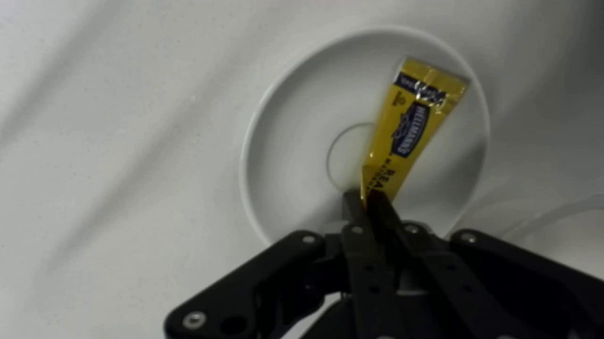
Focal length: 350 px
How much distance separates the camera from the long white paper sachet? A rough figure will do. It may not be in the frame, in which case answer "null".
null
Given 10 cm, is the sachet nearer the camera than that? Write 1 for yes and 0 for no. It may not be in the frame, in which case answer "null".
0
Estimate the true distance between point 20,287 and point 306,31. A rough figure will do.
17 cm.
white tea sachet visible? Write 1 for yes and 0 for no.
0
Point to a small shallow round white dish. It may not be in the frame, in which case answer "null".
283,155
